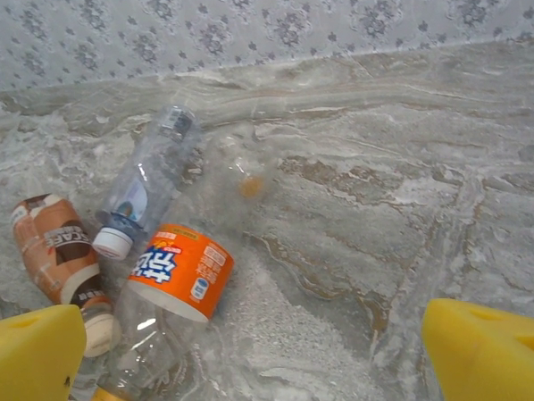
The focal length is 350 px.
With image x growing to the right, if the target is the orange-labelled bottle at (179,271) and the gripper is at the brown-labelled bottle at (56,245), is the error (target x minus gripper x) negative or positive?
positive

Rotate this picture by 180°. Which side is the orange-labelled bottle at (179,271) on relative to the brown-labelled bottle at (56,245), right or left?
left

